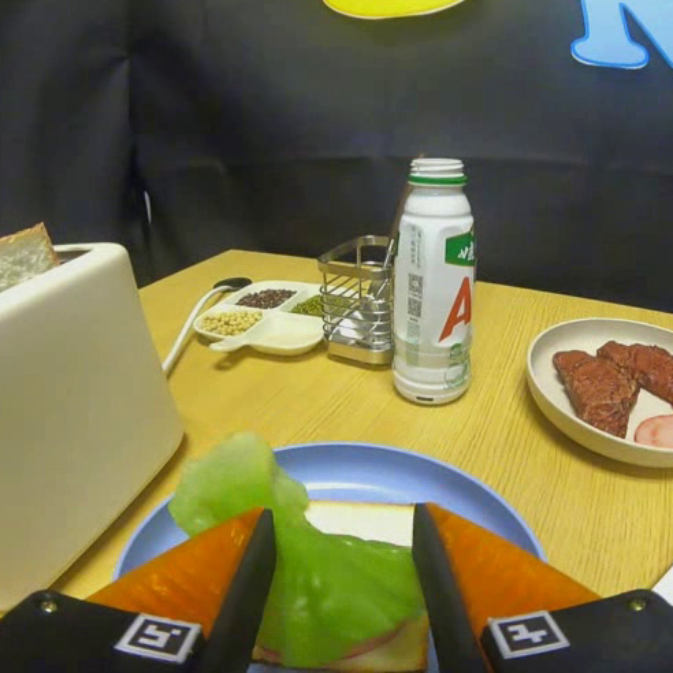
<question>In a mirrored, selfie-style preview of this shot, which way from the toaster is the leafy greens: right or left? Return JSON.</question>
<answer>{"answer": "left"}</answer>
<question>When the white bottle located at [434, 286] is pulled away from the leafy greens, which side of the white bottle located at [434, 286] goes last, left or right? Return JSON.</question>
<answer>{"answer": "left"}</answer>
<question>One person says the toaster is left of the white bottle located at [434, 286] in the camera view; another says right. Which word did the mistaken person use: left or right? Return JSON.</question>
<answer>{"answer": "right"}</answer>
<question>Which way should the wrist camera pan, left or right, to push the blue plate located at [473, 506] out of the image soonest? Return JSON.</question>
<answer>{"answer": "left"}</answer>
<question>If the camera were level and pointing due north, would the blue plate located at [473, 506] be toward the east or west? Return JSON.</question>
<answer>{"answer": "east"}</answer>
